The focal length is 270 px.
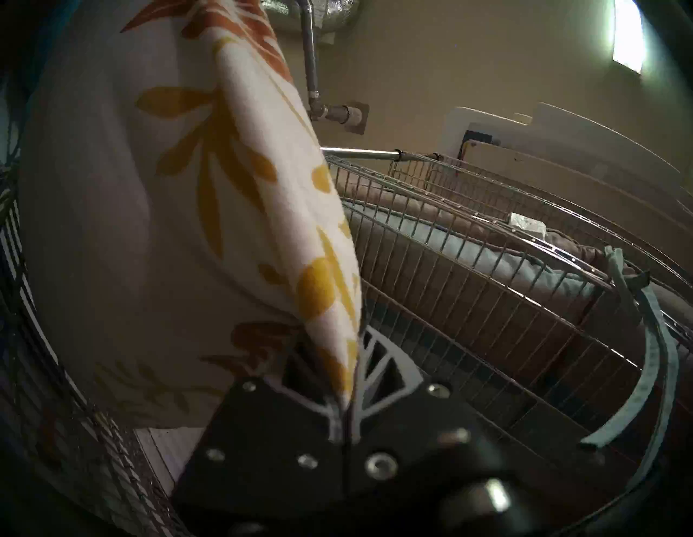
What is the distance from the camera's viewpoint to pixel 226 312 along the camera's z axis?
0.378 ft

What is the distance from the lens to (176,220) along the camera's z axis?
99 mm

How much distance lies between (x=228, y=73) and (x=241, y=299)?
8.4 cm

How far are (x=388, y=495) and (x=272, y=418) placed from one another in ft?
0.11

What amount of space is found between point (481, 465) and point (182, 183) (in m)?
0.12

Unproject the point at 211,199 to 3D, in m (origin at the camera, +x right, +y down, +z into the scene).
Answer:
(-0.048, -0.023, 0.093)

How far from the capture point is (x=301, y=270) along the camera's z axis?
0.07 metres

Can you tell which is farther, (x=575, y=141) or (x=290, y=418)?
(x=575, y=141)

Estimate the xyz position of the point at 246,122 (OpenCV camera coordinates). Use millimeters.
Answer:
(-28, -41, 74)

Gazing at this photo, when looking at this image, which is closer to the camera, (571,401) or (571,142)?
(571,401)

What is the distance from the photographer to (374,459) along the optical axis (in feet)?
0.17

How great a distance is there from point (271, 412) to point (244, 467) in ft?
0.05

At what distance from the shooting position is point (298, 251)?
7.5cm

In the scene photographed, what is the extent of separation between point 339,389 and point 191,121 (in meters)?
0.10

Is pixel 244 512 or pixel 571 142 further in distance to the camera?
pixel 571 142

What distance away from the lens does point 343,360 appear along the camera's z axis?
0.08m

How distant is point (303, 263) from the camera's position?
0.07m

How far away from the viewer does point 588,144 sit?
60.5 centimetres

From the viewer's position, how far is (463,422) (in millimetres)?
58

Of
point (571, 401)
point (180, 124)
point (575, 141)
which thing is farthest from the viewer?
point (575, 141)

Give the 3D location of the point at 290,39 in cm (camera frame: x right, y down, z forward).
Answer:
(-50.5, -218.5, 227.7)

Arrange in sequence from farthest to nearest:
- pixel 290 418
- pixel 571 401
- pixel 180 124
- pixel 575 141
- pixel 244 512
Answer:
pixel 575 141
pixel 571 401
pixel 180 124
pixel 290 418
pixel 244 512

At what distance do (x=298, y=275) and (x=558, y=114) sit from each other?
3.164ft
